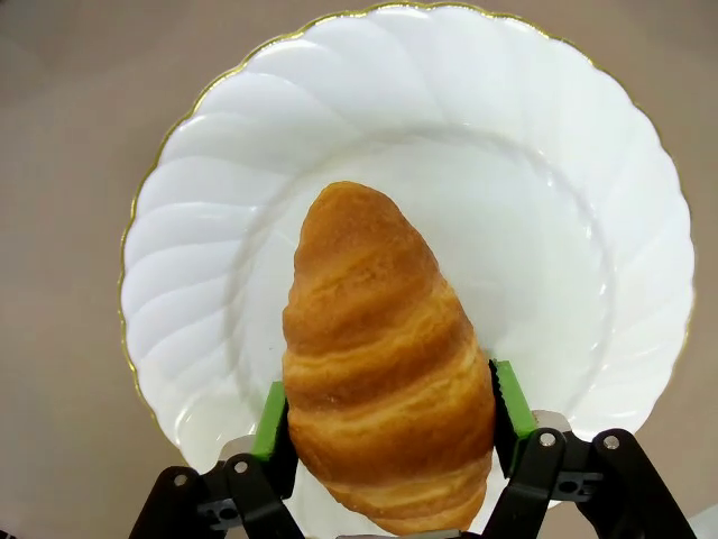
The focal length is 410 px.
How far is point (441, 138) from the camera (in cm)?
11.9
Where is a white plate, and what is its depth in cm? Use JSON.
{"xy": [530, 173], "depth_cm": 12.3}
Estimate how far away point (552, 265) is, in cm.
13.3
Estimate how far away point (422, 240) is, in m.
0.12
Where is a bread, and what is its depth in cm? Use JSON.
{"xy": [387, 376], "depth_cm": 10.7}
